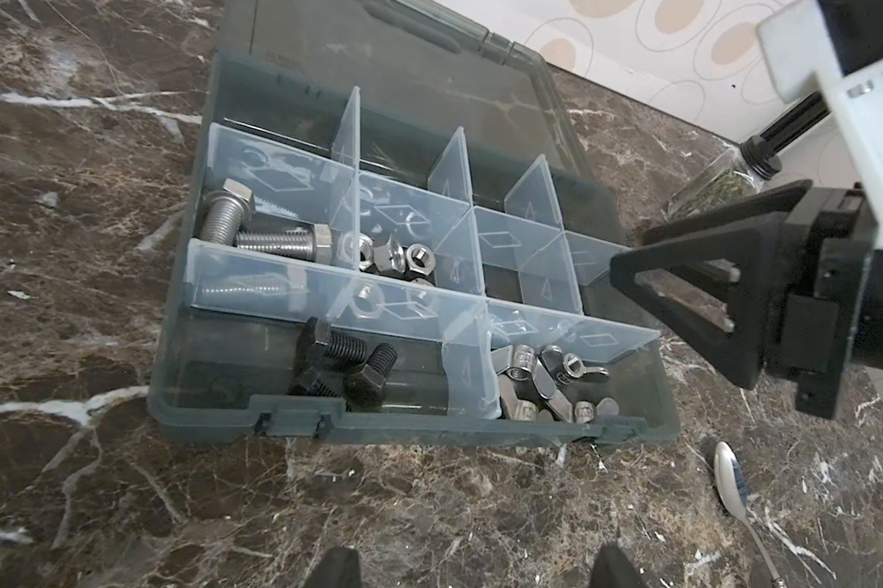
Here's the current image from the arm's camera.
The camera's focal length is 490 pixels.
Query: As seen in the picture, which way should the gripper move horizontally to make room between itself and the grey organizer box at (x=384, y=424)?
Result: right
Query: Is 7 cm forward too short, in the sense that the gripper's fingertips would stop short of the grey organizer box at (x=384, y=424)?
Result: yes
